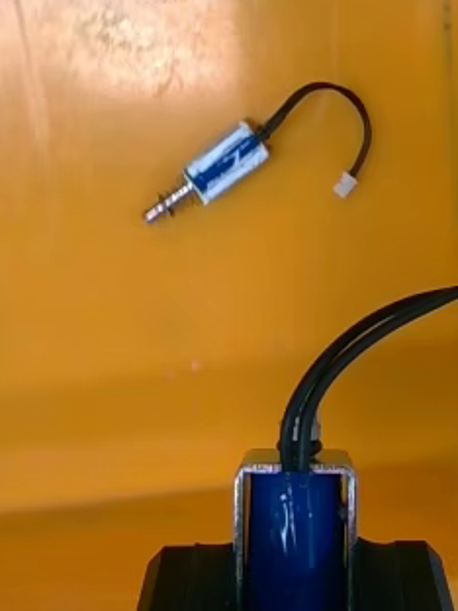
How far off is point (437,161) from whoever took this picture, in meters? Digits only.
0.277
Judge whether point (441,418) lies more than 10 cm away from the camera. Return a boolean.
true
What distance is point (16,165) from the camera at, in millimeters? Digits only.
289
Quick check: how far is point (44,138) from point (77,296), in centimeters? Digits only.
6.2
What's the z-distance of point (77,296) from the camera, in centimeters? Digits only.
30.5
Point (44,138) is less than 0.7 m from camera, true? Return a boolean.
true
